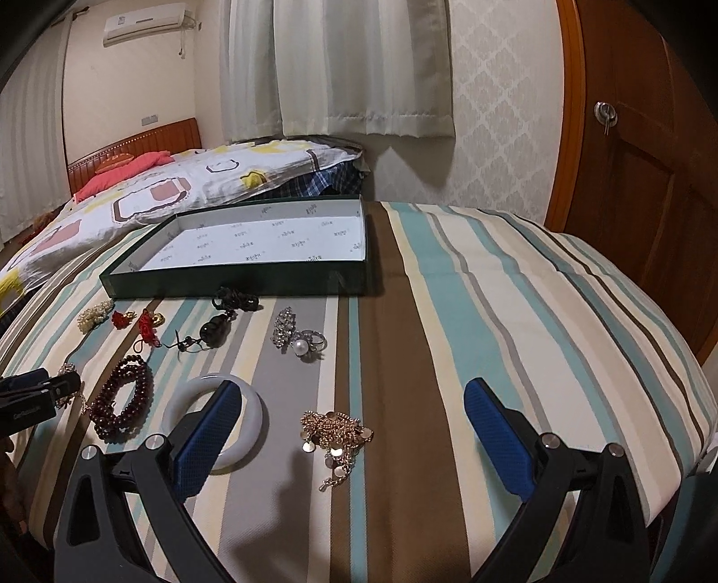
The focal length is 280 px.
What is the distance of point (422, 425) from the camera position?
14.9 centimetres

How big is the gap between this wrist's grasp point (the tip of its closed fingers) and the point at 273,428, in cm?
6.3

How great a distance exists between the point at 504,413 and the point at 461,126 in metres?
0.904

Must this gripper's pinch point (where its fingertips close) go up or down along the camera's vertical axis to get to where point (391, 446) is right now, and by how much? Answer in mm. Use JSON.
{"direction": "down", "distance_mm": 42}

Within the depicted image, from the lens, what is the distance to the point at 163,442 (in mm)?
61

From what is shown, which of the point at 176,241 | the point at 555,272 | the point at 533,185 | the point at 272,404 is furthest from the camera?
the point at 533,185

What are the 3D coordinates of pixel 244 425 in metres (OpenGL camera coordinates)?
(-0.065, -0.073, -0.149)

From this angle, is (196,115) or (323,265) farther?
(196,115)

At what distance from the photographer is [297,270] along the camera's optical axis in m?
0.235

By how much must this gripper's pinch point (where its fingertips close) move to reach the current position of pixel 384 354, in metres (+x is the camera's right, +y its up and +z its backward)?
(0.024, 0.002, -0.067)

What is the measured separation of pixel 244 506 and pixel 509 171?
925mm

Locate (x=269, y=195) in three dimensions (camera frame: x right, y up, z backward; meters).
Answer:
(-0.269, 0.373, -0.834)

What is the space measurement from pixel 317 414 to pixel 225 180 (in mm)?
833

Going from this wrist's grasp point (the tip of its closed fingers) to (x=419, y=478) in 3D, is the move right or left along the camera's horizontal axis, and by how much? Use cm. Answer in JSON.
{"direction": "right", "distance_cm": 3.6}

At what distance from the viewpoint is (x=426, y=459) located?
0.431 ft

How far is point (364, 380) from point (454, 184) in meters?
0.856

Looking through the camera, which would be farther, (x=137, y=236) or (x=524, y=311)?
(x=137, y=236)

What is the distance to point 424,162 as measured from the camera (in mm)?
843

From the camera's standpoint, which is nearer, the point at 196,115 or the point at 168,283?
the point at 168,283

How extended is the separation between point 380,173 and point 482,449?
1.061m

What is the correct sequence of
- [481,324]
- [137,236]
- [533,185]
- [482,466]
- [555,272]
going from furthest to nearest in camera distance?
[533,185] > [137,236] > [555,272] > [481,324] > [482,466]

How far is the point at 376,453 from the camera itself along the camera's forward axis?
13.7 cm

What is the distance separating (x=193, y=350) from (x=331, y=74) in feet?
3.422

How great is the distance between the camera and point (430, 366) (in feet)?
0.606

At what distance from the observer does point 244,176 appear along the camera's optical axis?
30.05 inches

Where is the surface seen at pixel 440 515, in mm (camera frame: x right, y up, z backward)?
(46, -105, -104)

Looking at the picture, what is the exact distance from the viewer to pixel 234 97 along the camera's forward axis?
3.849ft
